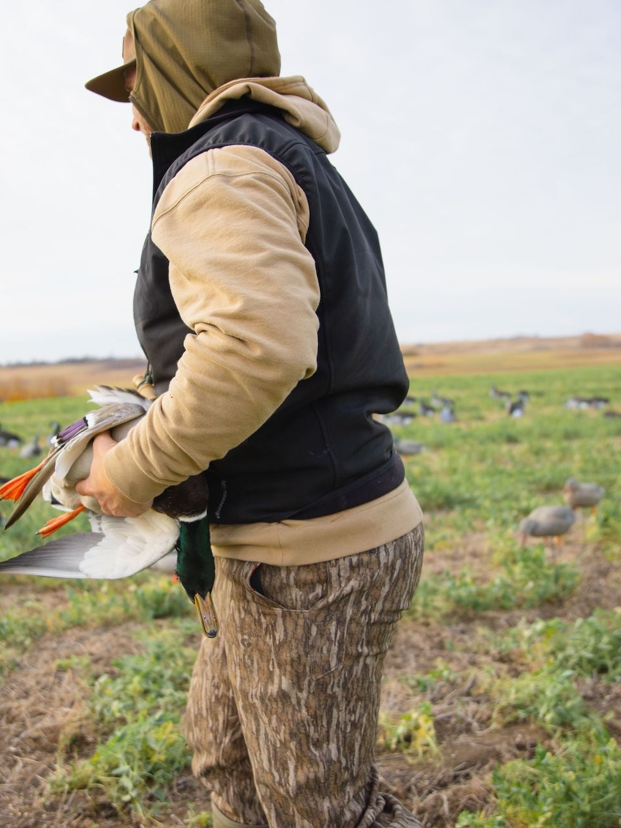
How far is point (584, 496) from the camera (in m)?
6.418
